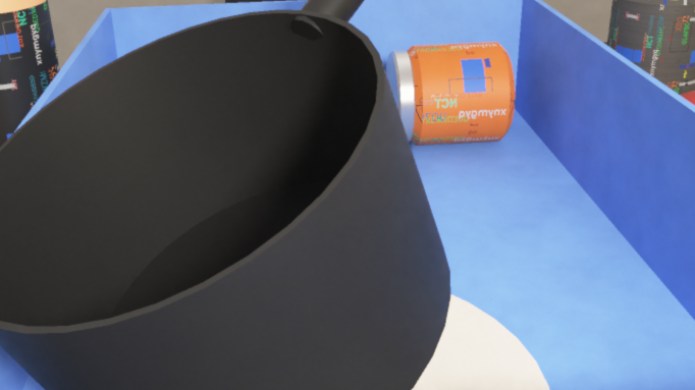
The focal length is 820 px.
Prompt: how far is the pot seen at (195, 204) from the jar seen at (663, 21) in real life
Response: Somewhere around 47.1 centimetres.

Prompt: I need the actual distance from pixel (405, 36) to pixel (57, 68), not the on-screen one.
Response: I get 32.6 centimetres.

Prompt: Tell me the distance from the viewpoint to the jar seen at (663, 21).
Response: 73.0 centimetres from the camera.

Prompt: How far back from the lens is the pot seen at (195, 204)?
Response: Estimated at 47.8 centimetres.

Prompt: I'd like the distance from the camera to pixel (165, 158).
Response: 45.7 centimetres.

Prompt: Which of the two, pixel (405, 36) or pixel (230, 115), is further from the camera?
Response: Pixel (405, 36) is more distant.

